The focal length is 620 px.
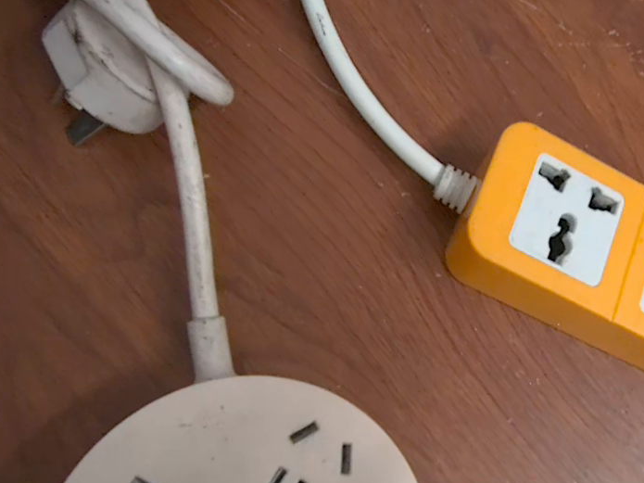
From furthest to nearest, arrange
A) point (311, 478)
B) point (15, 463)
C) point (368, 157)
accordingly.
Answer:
point (368, 157) > point (15, 463) > point (311, 478)

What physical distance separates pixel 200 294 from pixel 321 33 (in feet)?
0.306

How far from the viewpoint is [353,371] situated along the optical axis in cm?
21.1

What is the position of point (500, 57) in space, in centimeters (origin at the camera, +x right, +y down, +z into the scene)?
(6.9, -6.7, 23.9)

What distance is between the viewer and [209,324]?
19.6cm

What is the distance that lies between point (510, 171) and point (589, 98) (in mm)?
70

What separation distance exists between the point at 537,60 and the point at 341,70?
0.078 meters

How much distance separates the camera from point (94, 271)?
21.8 cm

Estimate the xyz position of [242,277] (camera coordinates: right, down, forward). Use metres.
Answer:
(-0.023, 0.012, 0.218)

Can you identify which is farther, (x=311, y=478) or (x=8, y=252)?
(x=8, y=252)

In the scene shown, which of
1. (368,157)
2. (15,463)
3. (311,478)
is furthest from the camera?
(368,157)

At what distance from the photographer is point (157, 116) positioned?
0.692 ft

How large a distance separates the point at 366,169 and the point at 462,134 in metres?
0.038

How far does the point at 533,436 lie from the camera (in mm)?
205

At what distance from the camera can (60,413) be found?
0.684 feet

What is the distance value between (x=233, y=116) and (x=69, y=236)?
0.060 metres

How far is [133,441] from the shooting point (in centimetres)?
17.8

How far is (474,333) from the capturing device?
0.214 m

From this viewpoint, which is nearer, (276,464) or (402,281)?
(276,464)

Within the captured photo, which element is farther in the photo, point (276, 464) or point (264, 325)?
point (264, 325)

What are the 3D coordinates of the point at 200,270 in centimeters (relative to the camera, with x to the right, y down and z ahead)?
(-3.2, 0.9, 19.8)

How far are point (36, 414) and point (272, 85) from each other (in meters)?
0.119

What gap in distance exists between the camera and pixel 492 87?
23.6cm
